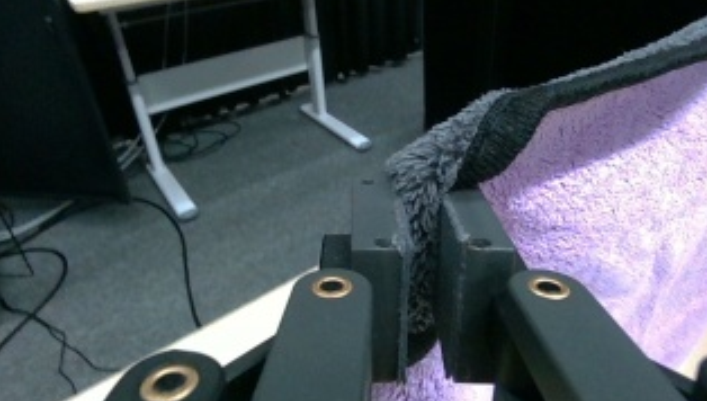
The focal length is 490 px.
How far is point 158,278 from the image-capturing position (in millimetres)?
1546

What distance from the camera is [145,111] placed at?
1836 mm

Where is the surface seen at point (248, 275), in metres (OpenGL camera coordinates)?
(-0.320, -0.229, -1.522)

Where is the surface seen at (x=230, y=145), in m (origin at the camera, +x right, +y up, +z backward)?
(-0.554, 0.252, -2.218)

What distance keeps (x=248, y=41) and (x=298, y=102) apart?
43.6cm

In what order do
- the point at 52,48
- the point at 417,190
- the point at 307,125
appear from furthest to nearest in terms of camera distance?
the point at 307,125 > the point at 52,48 > the point at 417,190

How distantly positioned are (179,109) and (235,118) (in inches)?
10.69

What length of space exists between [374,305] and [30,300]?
1.75 metres

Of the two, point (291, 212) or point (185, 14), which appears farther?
point (185, 14)

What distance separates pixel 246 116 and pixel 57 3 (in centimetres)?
122.6

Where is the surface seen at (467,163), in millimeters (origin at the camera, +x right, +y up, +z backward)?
(22, 7, -95)

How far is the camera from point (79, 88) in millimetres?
1402

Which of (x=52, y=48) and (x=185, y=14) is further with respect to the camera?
(x=185, y=14)

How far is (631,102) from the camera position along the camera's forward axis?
0.374ft

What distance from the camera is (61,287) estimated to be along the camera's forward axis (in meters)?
1.54

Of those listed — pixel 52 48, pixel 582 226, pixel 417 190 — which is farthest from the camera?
pixel 52 48

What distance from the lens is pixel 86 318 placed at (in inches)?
56.34

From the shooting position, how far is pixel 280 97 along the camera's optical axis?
102.49 inches

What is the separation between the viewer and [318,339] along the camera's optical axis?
62mm

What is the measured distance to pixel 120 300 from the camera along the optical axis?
4.840 ft

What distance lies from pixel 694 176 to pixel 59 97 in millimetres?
1643

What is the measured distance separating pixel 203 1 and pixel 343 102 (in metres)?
0.84

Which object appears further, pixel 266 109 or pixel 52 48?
pixel 266 109
